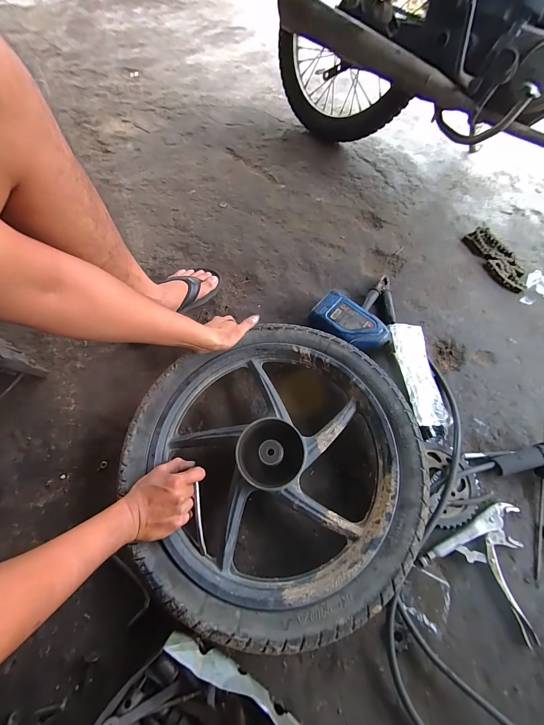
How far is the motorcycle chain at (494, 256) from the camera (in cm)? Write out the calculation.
Opposite edges: (472, 231), (523, 291)
Actual span: about 23.0 cm
Span in pixels = sqrt((523 - 472)^2 + (291 - 231)^2) = 79 px
Focal length: about 290 px
Distance from the camera = focal length * actual span / span in pixels = 290 * 23.0 / 79 = 84.4 cm
